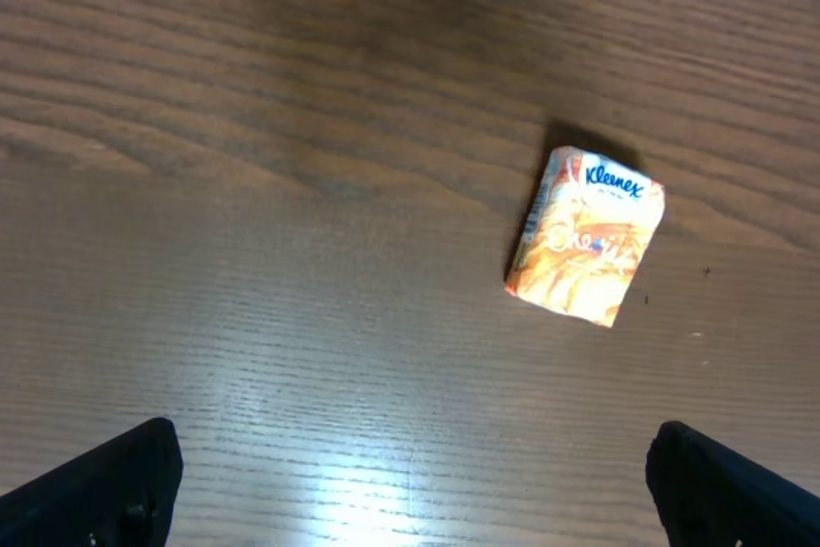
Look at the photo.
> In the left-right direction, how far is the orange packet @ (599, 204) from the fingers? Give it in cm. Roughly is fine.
9cm to the right
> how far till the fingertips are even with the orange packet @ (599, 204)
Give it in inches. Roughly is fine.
6in
